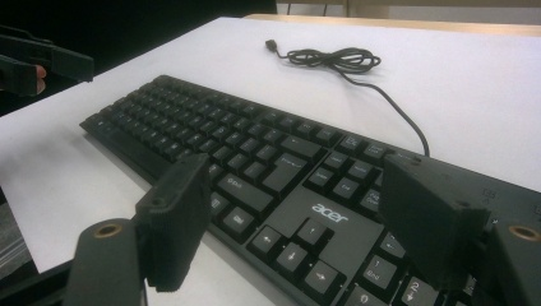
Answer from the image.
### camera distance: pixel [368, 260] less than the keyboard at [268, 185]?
yes

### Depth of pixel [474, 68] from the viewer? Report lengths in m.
0.293 m

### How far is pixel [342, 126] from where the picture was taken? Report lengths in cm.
25.9 cm

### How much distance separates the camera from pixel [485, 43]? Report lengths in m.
0.328 m

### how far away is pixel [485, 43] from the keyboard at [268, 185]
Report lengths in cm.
32.8 cm

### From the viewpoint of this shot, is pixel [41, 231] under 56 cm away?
yes

